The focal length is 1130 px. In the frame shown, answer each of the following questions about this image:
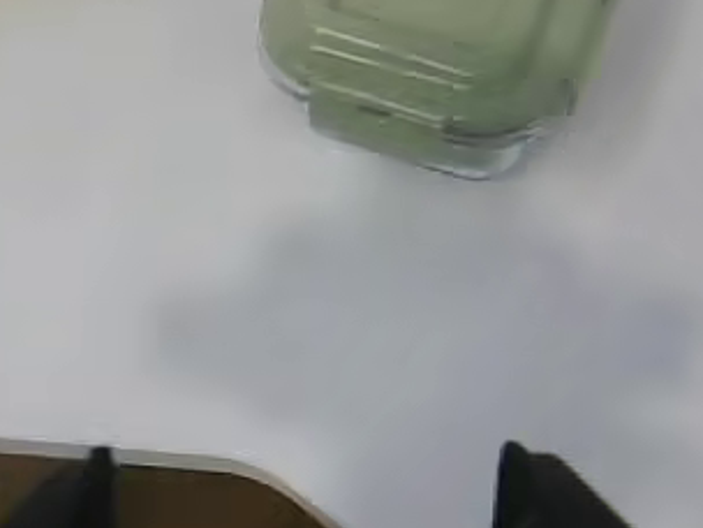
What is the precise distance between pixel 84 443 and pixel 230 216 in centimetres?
9.6

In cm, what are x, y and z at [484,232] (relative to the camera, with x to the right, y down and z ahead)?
(4.6, -1.1, 39.9)

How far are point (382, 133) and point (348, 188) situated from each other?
1.69 inches

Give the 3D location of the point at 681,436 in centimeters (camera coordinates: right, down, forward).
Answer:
(10.4, 5.4, 36.1)

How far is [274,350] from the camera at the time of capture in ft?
1.256

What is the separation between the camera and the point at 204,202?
1.351 feet

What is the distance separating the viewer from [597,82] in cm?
42.6

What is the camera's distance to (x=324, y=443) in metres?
0.366

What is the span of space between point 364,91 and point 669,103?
0.415 ft

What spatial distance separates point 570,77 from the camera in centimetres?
36.0

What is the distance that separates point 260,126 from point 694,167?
157 millimetres

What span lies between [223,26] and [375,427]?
0.178m

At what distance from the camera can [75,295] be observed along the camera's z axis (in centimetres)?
39.7

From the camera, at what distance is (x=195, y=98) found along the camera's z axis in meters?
0.433

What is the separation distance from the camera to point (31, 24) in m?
0.454

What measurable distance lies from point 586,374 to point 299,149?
132 millimetres

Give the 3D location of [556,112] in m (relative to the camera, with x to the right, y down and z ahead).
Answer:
(0.064, -0.048, 0.361)

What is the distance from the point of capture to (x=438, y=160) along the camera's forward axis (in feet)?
1.247
